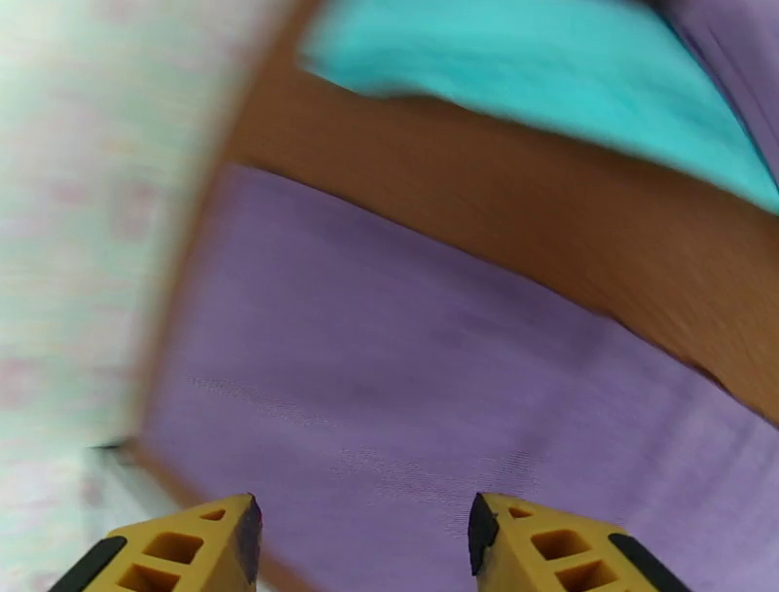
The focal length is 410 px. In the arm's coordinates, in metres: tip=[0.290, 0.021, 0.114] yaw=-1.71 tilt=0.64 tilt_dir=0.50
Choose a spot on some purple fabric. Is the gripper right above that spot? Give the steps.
Purple fabric: pixel (389, 390)
Going straight down, the gripper lands at: (465, 413)
Error right in the image ~ -0.039 m
Error up in the image ~ 0.009 m
Image right, in the arm's axes = (cos(yaw), sin(yaw)) = (cos(-1.71), sin(-1.71)) = (-0.139, -0.990)
Image up, in the arm's axes = (-sin(yaw), cos(yaw)) = (0.990, -0.139)
Move = error right * image right + error up * image up = -0.039 * (-0.139, -0.990) + 0.009 * (0.990, -0.139) = (0.014, 0.037) m
Goal = tip + move = (0.290, 0.021) + (0.014, 0.037) = (0.304, 0.058) m
Distance to move = sqrt(0.014**2 + 0.037**2) = 0.040 m
Lined up (within 0.02 m)? 0.040 >= 0.02, so no
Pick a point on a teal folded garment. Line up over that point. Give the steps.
Teal folded garment: pixel (545, 79)
Going straight down, the gripper lands at: (465, 413)
Error right in the image ~ 0.047 m
Error up in the image ~ 0.155 m
Image right, in the arm's axes = (cos(yaw), sin(yaw)) = (cos(-1.71), sin(-1.71)) = (-0.139, -0.990)
Image up, in the arm's axes = (-sin(yaw), cos(yaw)) = (0.990, -0.139)
Move = error right * image right + error up * image up = 0.047 * (-0.139, -0.990) + 0.155 * (0.990, -0.139) = (0.147, -0.068) m
Goal = tip + move = (0.290, 0.021) + (0.147, -0.068) = (0.437, -0.047) m
Distance to move = sqrt(0.147**2 + (-0.068)**2) = 0.162 m
Lined up before the move (within 0.02 m)? 0.162 >= 0.02, so no
